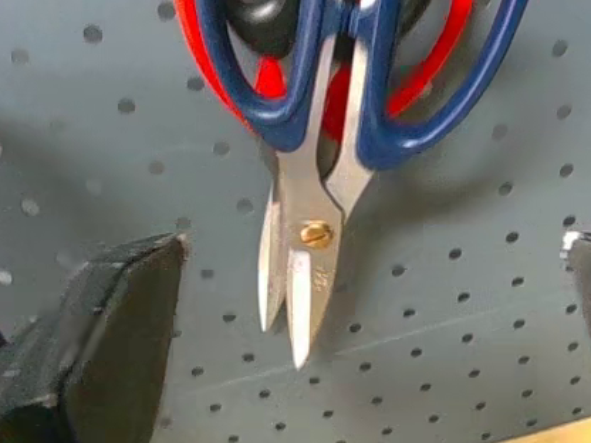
Distance from camera to point [210, 328] minus distance to point [13, 2]: what is it? (Unit: inches) No need to be exact. Around 3 inches
How much distance separates the camera from the dark-blue-handled scissors near [347, 17]? (Unit: inches) No need to be exact. Around 6 inches
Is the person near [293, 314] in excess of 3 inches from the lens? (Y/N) No person visible
